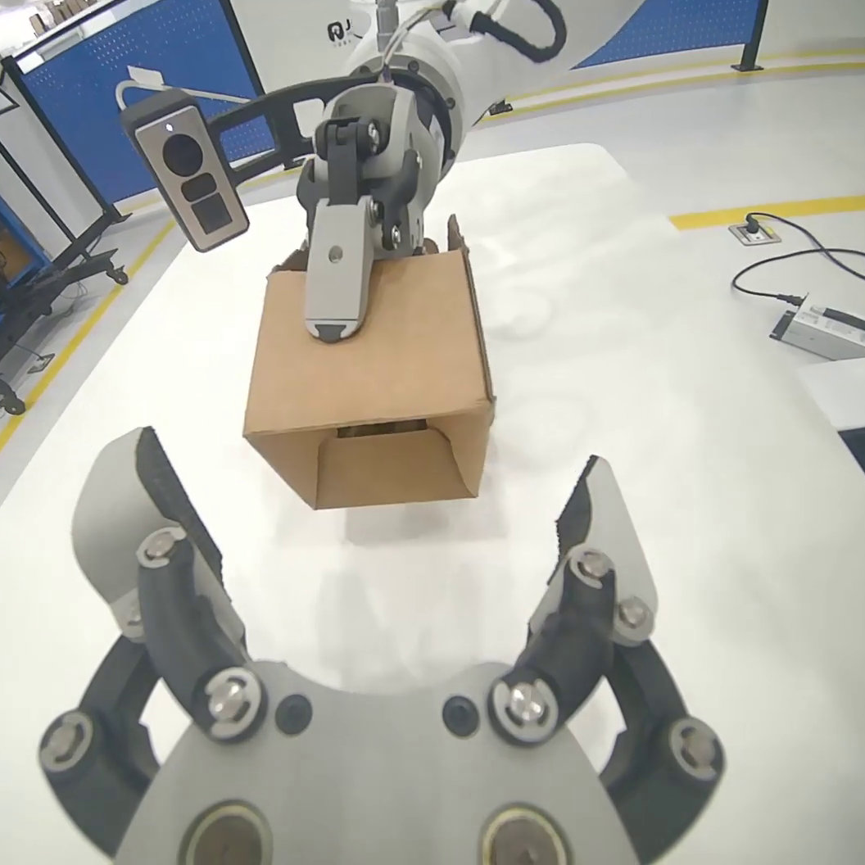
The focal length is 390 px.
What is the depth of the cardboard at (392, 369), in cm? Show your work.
Physical span ~ 8.0 cm
Edge pixels: (249, 394), (485, 353)
Apparent span = sqrt((485 - 249)**2 + (394 - 353)**2) = 240 px
Depth = focal length * physical span / apparent span = 390 * 8.0 / 240 = 13.0 cm
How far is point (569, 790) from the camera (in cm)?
4.9
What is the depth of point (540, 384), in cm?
27.3
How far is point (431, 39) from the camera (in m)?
0.188
